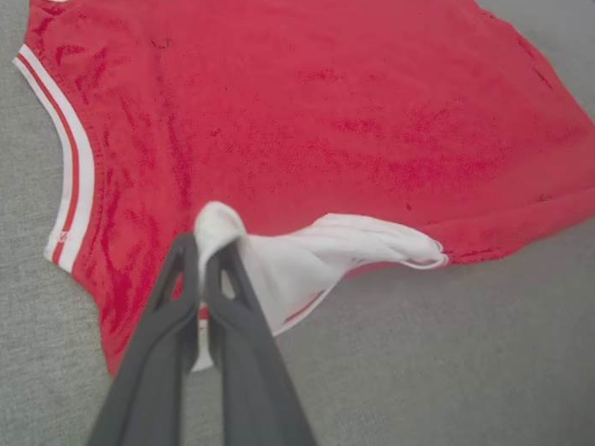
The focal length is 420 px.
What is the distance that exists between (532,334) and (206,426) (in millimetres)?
208

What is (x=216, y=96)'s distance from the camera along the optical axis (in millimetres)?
280

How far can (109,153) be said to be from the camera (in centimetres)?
22.9

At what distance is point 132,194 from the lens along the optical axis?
0.724 ft

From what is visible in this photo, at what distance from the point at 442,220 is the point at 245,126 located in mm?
140

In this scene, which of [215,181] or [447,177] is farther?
[447,177]

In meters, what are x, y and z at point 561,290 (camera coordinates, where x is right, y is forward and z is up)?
(0.173, 0.305, -0.044)

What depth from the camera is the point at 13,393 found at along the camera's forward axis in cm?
16.5

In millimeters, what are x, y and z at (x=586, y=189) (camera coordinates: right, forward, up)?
(197, 317, 24)

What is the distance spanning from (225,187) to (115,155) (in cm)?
6.7

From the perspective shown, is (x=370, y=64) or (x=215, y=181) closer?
(x=215, y=181)

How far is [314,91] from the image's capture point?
31.1 cm

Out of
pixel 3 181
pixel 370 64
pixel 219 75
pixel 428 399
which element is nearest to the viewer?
pixel 3 181

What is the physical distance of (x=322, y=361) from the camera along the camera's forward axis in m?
0.223

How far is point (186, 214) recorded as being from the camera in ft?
0.724

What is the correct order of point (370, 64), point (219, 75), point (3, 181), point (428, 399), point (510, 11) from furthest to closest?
1. point (510, 11)
2. point (370, 64)
3. point (219, 75)
4. point (428, 399)
5. point (3, 181)

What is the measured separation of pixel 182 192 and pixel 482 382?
200mm

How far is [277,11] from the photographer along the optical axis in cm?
35.6

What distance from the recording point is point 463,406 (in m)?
0.244

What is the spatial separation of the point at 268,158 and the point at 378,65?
14.7cm

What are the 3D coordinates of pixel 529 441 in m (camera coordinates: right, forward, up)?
(0.127, 0.253, -0.121)

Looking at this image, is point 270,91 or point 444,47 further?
point 444,47

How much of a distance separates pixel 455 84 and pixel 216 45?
19.8 cm
